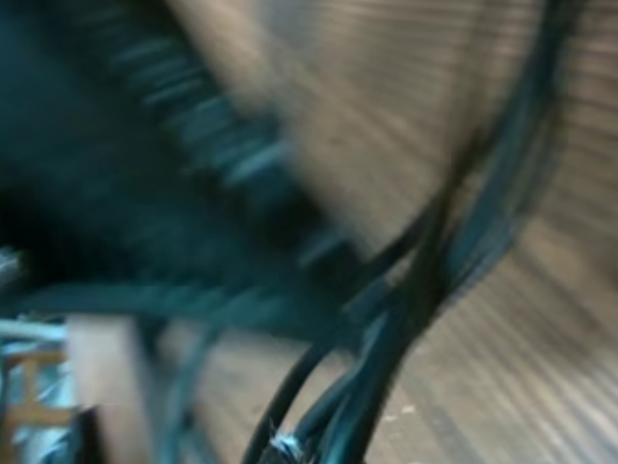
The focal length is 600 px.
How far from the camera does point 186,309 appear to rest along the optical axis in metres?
0.091

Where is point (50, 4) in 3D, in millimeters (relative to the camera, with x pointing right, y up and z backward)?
(-31, 28, -75)

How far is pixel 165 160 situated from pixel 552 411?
142mm

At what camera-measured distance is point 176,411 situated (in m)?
0.389

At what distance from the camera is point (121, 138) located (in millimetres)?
73

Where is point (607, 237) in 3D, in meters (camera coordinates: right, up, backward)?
(0.085, -0.002, -0.165)

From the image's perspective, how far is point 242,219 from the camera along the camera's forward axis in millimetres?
76

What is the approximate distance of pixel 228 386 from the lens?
0.336 m

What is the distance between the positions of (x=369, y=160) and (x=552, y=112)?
0.305 feet

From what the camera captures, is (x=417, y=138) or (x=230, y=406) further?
(x=230, y=406)

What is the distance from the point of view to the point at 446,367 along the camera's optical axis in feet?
0.670

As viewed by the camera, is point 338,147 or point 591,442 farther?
point 338,147

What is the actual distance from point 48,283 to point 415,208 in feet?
0.526

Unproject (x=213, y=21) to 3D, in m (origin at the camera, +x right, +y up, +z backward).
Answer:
(-0.075, 0.167, -0.484)

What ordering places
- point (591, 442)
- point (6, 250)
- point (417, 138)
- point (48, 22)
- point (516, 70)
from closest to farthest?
point (48, 22) → point (6, 250) → point (591, 442) → point (516, 70) → point (417, 138)

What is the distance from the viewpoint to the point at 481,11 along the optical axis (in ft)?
0.747

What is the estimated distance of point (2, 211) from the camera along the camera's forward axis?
0.090 m

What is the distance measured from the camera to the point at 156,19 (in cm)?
8.1

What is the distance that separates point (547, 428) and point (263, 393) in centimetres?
16.5

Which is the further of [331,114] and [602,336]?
[331,114]

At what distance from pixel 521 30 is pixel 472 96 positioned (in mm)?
28

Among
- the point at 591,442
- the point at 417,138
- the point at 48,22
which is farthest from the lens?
the point at 417,138
